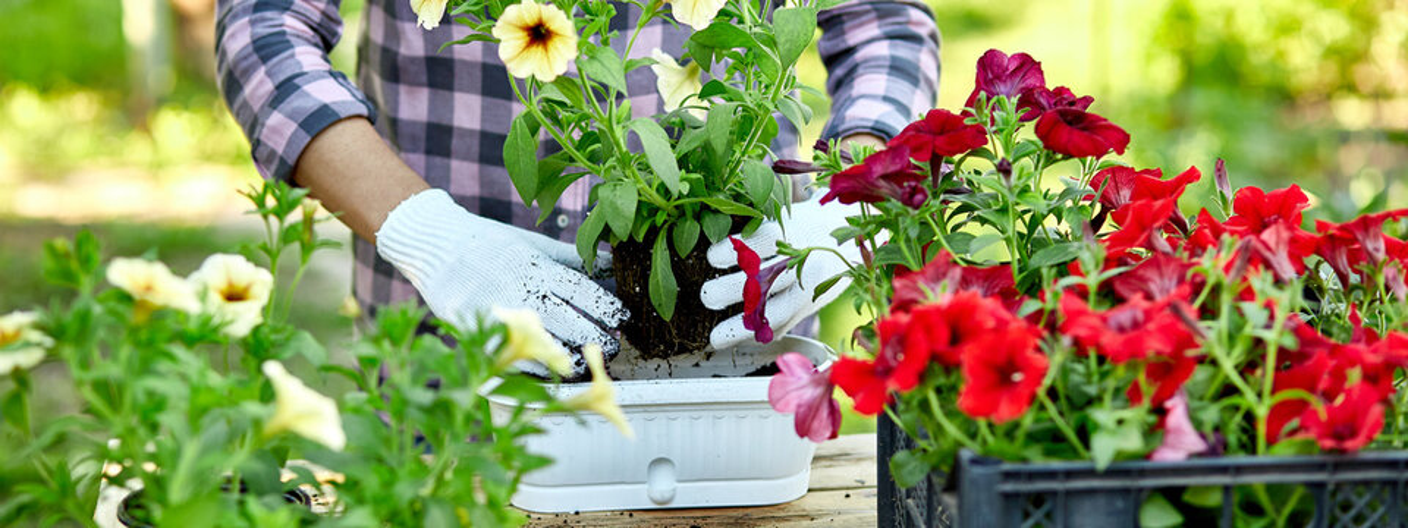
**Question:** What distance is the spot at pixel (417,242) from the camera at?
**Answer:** About 5.1 ft.

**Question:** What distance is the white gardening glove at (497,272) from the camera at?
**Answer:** About 4.9 ft.

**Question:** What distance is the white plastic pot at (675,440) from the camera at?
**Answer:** About 4.3 ft.

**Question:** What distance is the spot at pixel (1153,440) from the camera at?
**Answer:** About 3.2 ft.

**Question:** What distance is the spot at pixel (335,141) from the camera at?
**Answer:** About 5.5 ft.

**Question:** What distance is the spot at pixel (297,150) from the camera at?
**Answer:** About 5.5 ft.

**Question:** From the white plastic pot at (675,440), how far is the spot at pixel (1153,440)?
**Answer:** approx 1.4 ft

